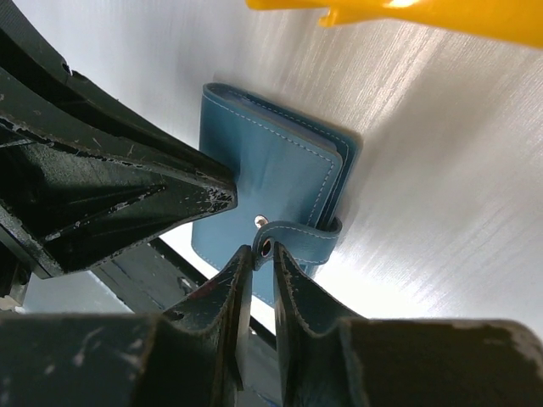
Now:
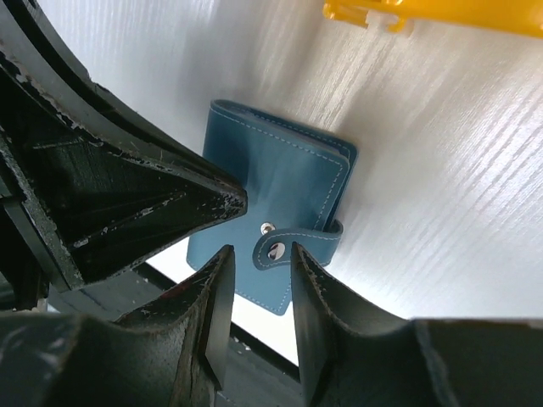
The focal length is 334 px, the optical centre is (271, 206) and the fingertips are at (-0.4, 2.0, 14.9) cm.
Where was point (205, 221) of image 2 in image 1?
[191, 214]
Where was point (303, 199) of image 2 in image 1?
[296, 194]
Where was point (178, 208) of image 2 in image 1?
[158, 201]
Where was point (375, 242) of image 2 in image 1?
[380, 242]
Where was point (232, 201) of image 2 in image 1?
[217, 195]
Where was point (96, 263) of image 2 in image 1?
[77, 252]
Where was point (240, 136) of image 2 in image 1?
[231, 124]
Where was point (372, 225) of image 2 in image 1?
[375, 225]
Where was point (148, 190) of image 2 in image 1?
[123, 184]
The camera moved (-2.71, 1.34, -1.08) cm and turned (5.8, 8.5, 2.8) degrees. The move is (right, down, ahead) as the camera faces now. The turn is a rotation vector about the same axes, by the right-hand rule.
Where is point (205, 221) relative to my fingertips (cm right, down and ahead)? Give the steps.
Match in image 1: (191, 214)
Lens distortion: small
Corrected for the turn = (191, 214) rotated by (-5.8, -8.5, -2.8) degrees = (137, 255)
Disparity in x = 137 - 205 = -68 px
Pixels from centre = 137 - 271 = -134 px
Depth = (focal length · move right - pixels from centre · move ahead) / disparity = (334 · (-2.71) - (-134) · (-1.08)) / (-68) = (-905.14 - 144.72) / (-68) = -1049.86 / (-68) = 15.4 cm
Right of the camera = (x - centre x) · depth / focal length = (205 - 271) · 15.4 / 334 = -3.0 cm
Down from the camera = (y - centre y) · depth / focal length = (221 - 206) · 15.4 / 334 = 0.7 cm
Offset = (right, down, depth) - fingertips = (-3.0, 0.7, 15.4) - (-0.4, 2.0, 14.9) = (-2.6, -1.3, 0.5) cm
If I closed now, would that point be between the fingertips? maybe
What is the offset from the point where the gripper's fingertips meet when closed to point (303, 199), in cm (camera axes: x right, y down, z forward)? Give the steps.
Match in image 1: (296, 194)
Lens distortion: small
Corrected for the turn = (296, 194) rotated by (-5.8, -8.5, -2.8) degrees = (247, 228)
Disparity in x = 247 - 303 = -56 px
Pixels from centre = 247 - 271 = -24 px
Depth = (focal length · move right - pixels from centre · move ahead) / disparity = (334 · (-2.71) - (-24) · (-1.08)) / (-56) = (-905.14 - 25.92) / (-56) = -931.06 / (-56) = 16.6 cm
Right of the camera = (x - centre x) · depth / focal length = (303 - 271) · 16.6 / 334 = 1.6 cm
Down from the camera = (y - centre y) · depth / focal length = (199 - 206) · 16.6 / 334 = -0.3 cm
Offset = (right, down, depth) - fingertips = (1.6, -0.3, 16.6) - (-0.4, 2.0, 14.9) = (2.0, -2.3, 1.7) cm
If I closed now, would that point be between the fingertips? no
